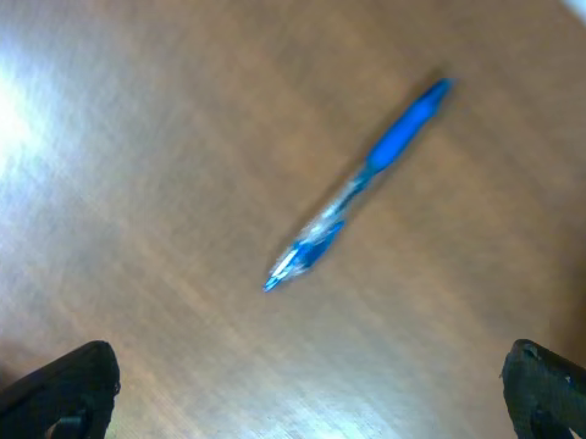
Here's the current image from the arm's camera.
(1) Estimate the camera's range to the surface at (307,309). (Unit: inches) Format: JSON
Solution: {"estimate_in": 9.0}
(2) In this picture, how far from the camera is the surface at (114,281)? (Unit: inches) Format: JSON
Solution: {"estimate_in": 9.3}
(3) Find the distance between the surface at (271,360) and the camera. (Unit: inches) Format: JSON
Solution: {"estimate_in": 9.2}
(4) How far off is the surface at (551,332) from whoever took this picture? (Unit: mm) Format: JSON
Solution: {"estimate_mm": 217}
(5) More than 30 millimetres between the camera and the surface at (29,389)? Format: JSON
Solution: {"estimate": true}
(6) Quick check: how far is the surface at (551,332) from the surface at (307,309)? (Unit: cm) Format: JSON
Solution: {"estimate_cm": 14.1}
